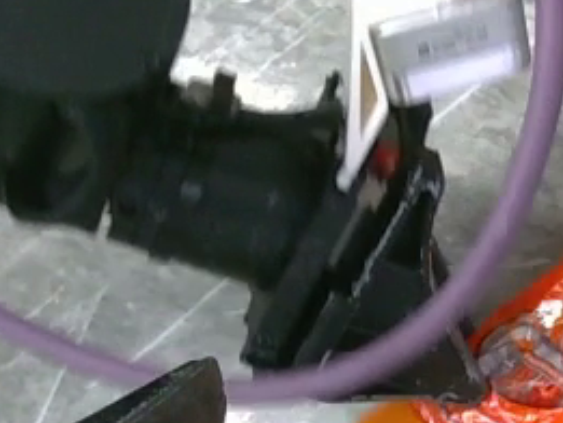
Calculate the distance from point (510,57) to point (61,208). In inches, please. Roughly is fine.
Estimated: 5 inches.
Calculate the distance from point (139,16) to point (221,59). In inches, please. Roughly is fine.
Estimated: 9 inches.
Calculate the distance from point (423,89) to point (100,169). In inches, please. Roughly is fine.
Estimated: 4 inches.
